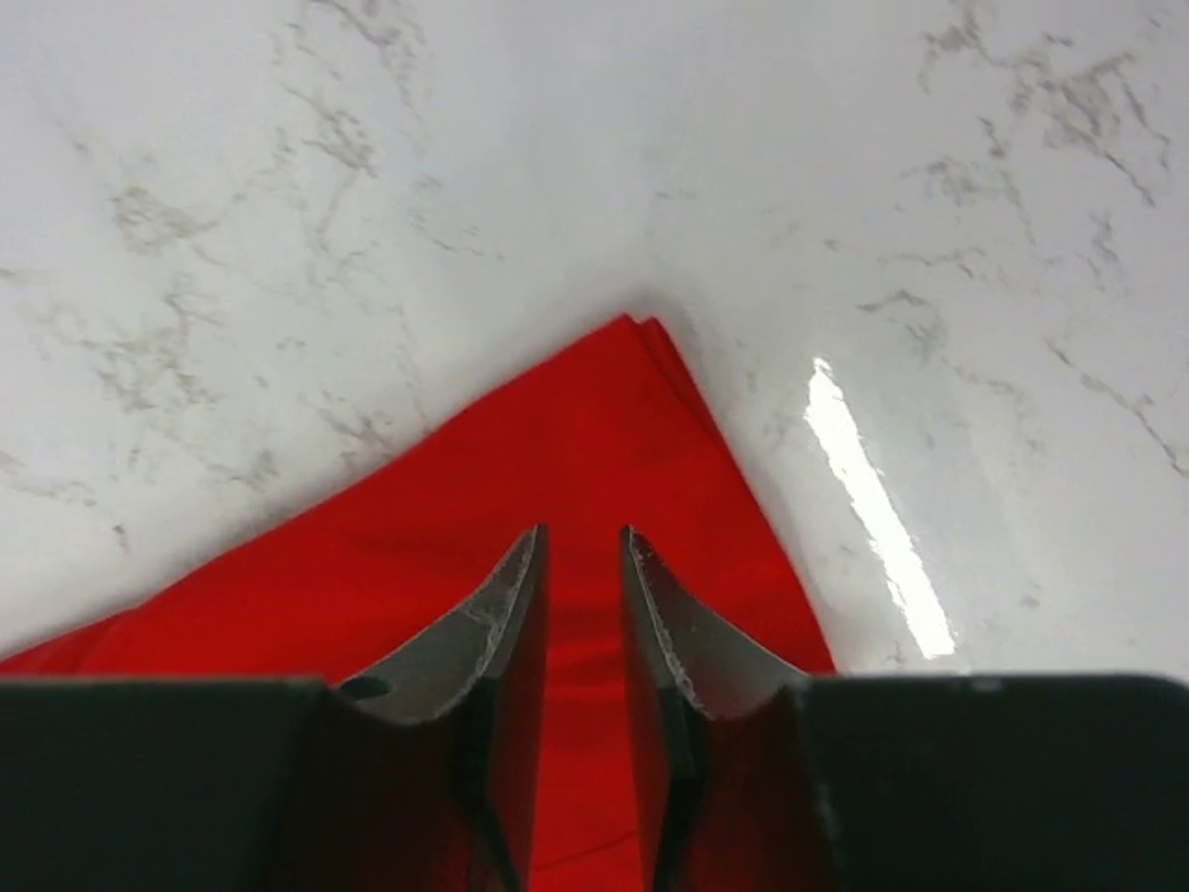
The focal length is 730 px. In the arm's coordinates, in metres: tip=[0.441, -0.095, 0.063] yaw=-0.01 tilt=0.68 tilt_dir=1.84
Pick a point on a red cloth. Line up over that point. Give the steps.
Red cloth: at (601, 441)
Where the gripper would land: (620, 489)
Gap right in the picture ≈ -0.004 m
Gap up in the picture ≈ 0.013 m
Picture right, in the arm's axes = (cos(yaw), sin(yaw)) = (cos(-0.01), sin(-0.01)) = (1.000, -0.010)
Picture up, in the arm's axes = (-sin(yaw), cos(yaw)) = (0.010, 1.000)
Move = gap right × picture right + gap up × picture up = -0.004 × (1.000, -0.010) + 0.013 × (0.010, 1.000) = (-0.004, 0.013) m
Goal = tip + move = (0.441, -0.095) + (-0.004, 0.013) = (0.437, -0.082) m
Length of the move = √((-0.004)² + 0.013²) = 0.014 m
Lined up already (within 0.02 m)? 0.014 < 0.02, so yes
